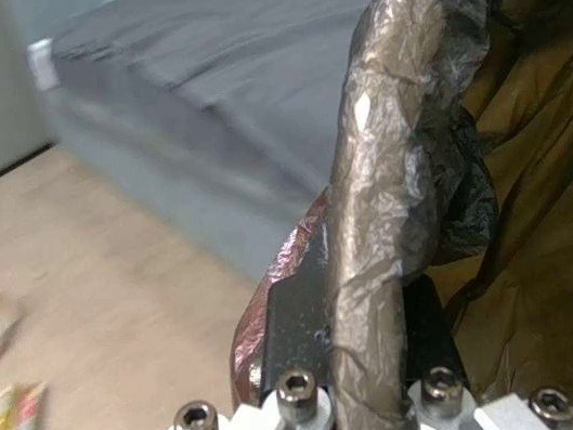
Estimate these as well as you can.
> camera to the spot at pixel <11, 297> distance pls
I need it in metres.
Around 0.942 m.
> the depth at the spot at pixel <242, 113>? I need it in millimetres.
The camera is 646 mm from the spot at pixel <242, 113>.
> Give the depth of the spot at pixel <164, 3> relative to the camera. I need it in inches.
Somewhere near 44.2 in.
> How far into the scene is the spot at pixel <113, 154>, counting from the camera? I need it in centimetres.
Around 101.8 cm.
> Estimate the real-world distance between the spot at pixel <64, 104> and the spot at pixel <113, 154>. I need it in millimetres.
They're about 158 mm apart.
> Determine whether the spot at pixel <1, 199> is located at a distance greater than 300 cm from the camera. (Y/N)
N.
